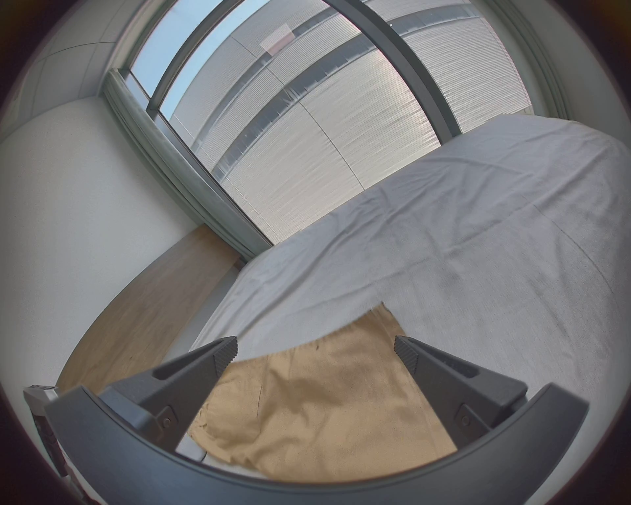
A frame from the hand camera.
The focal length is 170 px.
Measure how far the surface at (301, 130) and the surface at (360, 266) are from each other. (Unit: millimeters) about 873 mm
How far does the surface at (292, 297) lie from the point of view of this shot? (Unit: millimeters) about 477 mm
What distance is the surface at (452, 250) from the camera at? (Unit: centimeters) about 24.4 cm
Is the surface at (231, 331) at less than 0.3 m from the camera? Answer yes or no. no
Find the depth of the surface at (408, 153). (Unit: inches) about 31.9 in
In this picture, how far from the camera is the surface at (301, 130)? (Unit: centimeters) about 84.3 cm
